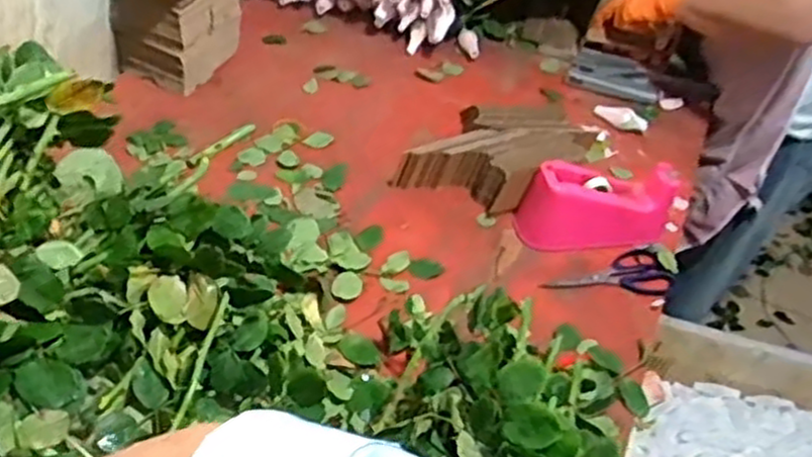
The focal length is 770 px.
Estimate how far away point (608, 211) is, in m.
1.051
